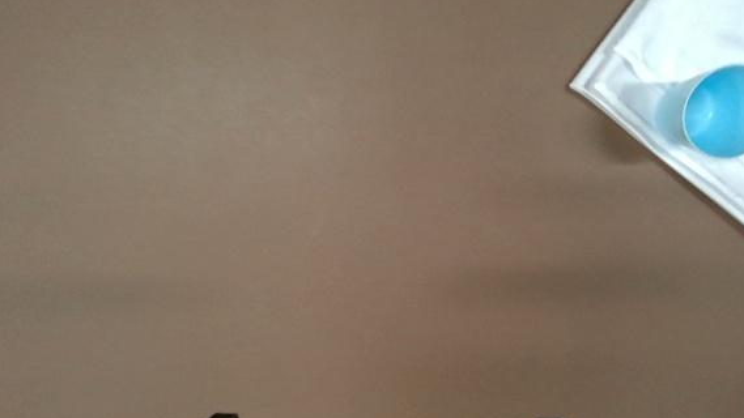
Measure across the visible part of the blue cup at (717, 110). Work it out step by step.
True size ≈ 7.8 cm
Edges: (705, 75), (734, 156)
Size in pixels = √((734 - 705)² + (156 - 75)²) = 86 px
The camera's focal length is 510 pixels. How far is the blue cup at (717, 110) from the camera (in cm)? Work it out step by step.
Distance = focal length × true size / size in pixels = 510 × 7.8 / 86 = 46.3 cm
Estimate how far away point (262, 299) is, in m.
0.500
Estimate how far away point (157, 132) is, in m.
0.464
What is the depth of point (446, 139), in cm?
47.3
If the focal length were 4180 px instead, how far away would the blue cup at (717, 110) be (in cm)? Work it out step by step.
Distance = focal length × true size / size in pixels = 4180 × 7.8 / 86 = 379.1 cm
